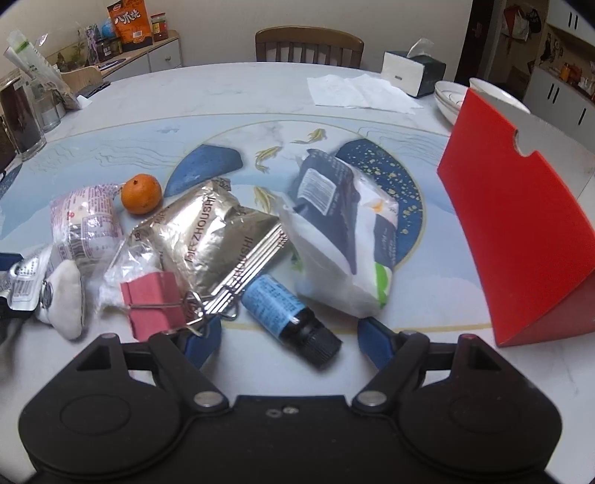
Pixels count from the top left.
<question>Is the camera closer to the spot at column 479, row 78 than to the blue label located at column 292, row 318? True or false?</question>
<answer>False.</answer>
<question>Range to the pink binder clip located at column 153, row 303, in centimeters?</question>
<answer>13.4 cm.</answer>
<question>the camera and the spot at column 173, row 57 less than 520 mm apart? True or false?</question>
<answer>False.</answer>
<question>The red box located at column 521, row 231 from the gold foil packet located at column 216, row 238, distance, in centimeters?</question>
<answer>20.8 cm.</answer>
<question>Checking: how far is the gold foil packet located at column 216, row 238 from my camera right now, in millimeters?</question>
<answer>172 mm.</answer>
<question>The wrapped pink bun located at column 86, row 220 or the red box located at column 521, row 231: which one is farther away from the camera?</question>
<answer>The wrapped pink bun.</answer>
